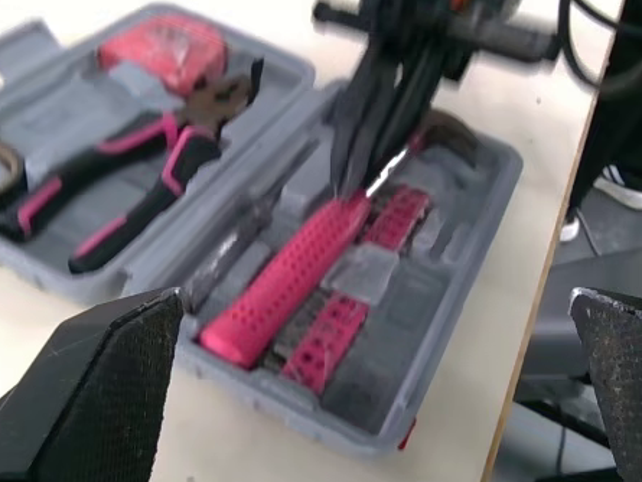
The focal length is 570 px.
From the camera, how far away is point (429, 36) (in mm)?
229

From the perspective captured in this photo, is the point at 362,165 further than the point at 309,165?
No

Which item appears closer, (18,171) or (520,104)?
(18,171)

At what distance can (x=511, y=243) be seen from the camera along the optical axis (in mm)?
296

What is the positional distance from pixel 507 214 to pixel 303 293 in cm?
13.8

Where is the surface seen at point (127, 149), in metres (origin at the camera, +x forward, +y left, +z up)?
(0.276, 0.093, 0.044)

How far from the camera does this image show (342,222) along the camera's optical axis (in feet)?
0.833

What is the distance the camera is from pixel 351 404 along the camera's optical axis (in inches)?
8.51

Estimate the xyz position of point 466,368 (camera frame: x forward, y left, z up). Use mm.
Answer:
(241, -63, -55)

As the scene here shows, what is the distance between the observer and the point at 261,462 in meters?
0.201

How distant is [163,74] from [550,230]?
0.749 feet

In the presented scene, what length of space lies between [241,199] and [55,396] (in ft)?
0.675

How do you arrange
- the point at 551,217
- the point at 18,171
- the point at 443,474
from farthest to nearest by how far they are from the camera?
the point at 551,217 → the point at 18,171 → the point at 443,474

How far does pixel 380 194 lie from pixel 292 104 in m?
0.076

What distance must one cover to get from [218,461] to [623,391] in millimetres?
151

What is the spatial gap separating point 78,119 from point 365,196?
0.153 metres

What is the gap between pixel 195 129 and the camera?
28.7 cm

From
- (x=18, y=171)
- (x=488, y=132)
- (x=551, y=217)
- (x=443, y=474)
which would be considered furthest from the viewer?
(x=488, y=132)

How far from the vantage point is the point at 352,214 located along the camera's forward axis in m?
0.258

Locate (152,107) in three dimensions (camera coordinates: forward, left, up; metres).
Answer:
(0.301, 0.088, 0.070)

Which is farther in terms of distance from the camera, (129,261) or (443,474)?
(129,261)

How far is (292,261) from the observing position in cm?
23.5

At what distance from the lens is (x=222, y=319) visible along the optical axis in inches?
8.45
